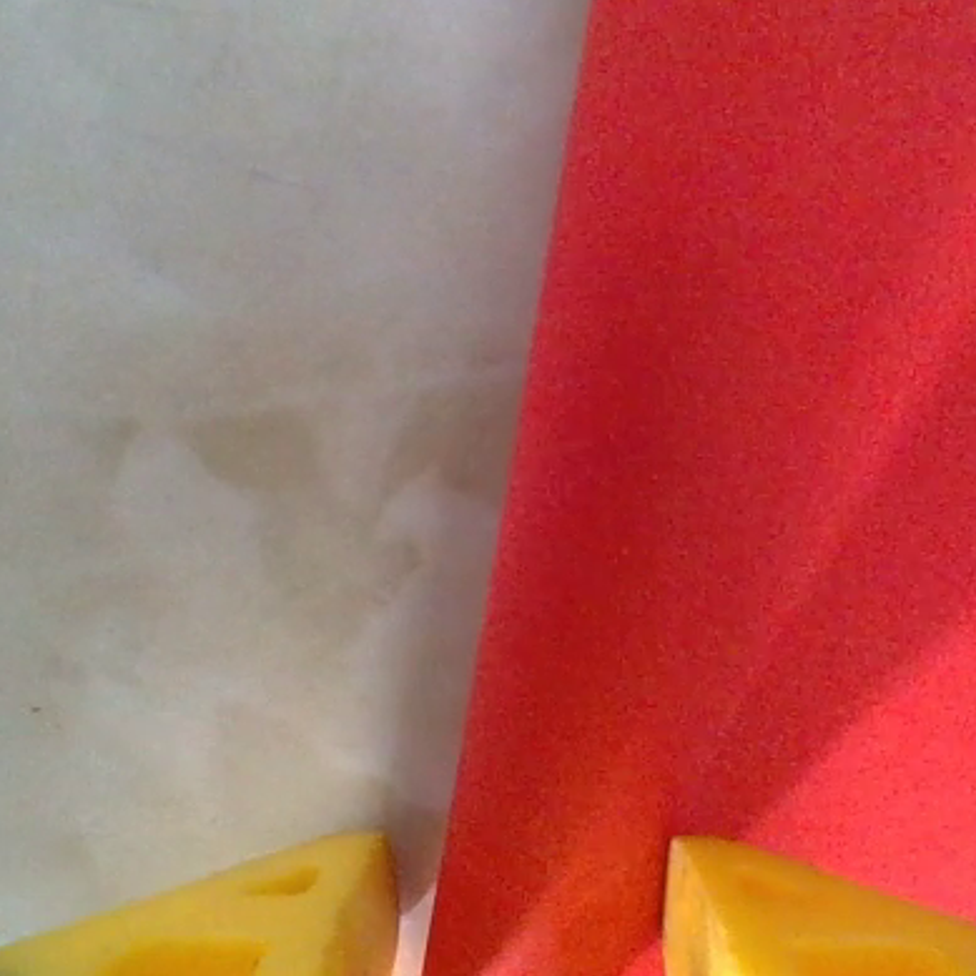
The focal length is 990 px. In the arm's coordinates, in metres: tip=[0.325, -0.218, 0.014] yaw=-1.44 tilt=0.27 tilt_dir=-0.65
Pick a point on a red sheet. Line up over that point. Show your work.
Red sheet: pixel (919, 558)
Going straight down, the gripper lands at: (529, 883)
Gap right in the picture: about 0.036 m
Gap up in the picture: about 0.031 m
Picture right, in the arm's axes = (cos(yaw), sin(yaw)) = (cos(-1.44), sin(-1.44)) = (0.130, -0.991)
Picture up, in the arm's axes = (-sin(yaw), cos(yaw)) = (0.991, 0.130)
Move = gap right * picture right + gap up * picture up = 0.036 * (0.130, -0.991) + 0.031 * (0.991, 0.130) = (0.035, -0.032) m
Target = tip + move = (0.325, -0.218) + (0.035, -0.032) = (0.360, -0.250) m
Length of the move = sqrt(0.035^2 + (-0.032)^2) = 0.047 m
Lined up before the move (within 0.02 m)? 0.047 >= 0.02, so no
